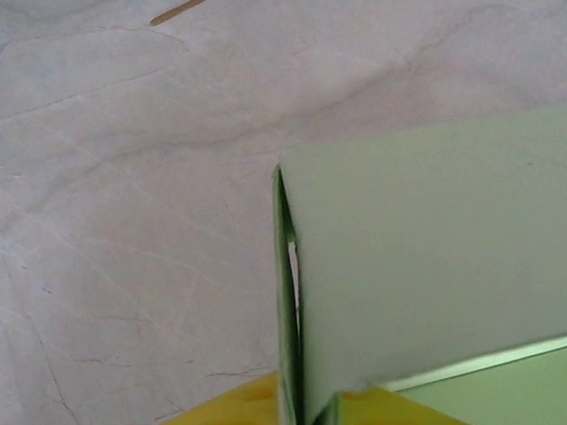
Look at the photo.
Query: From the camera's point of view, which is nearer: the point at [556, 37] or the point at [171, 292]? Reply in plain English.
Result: The point at [171, 292] is closest.
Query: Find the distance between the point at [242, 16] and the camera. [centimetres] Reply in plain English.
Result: Approximately 25.0 cm.
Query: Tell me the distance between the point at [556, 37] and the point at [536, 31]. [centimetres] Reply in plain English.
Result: Best guess: 1.0 cm.
